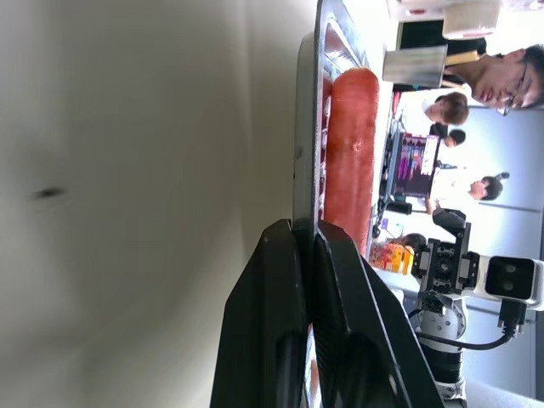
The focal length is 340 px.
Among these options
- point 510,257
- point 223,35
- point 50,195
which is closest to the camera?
point 50,195

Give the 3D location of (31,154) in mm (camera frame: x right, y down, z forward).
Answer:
(-44, -9, 61)

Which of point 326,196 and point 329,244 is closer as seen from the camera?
point 329,244

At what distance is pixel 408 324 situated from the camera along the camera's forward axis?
0.063 metres

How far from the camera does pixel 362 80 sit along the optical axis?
0.370ft

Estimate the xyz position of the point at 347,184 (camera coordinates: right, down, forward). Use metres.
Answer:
(0.026, -0.007, 0.116)

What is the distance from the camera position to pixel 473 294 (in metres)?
0.327

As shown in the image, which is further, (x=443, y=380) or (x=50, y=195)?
(x=443, y=380)

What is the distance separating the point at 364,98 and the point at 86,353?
0.108m

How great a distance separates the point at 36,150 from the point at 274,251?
5.0 centimetres

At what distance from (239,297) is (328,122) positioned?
0.071 metres

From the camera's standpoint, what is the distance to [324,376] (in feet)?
0.223

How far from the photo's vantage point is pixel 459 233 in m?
0.339

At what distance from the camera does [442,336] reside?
39.1 cm

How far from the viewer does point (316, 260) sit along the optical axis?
0.075m

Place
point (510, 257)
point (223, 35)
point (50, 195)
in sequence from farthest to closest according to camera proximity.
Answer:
point (510, 257), point (223, 35), point (50, 195)

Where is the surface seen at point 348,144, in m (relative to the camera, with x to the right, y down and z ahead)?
(0.026, -0.020, 0.113)

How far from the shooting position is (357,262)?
71 millimetres

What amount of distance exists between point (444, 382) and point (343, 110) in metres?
0.406

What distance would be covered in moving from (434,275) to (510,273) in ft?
0.218

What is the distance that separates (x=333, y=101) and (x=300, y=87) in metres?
0.034

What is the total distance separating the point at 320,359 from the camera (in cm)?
6.8
